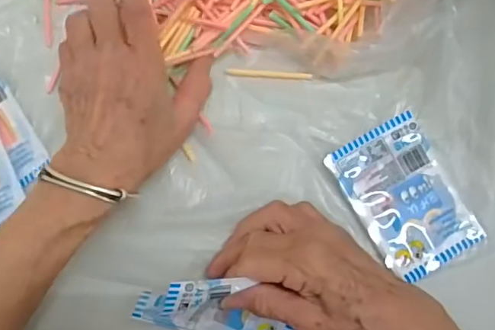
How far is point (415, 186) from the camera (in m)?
0.346
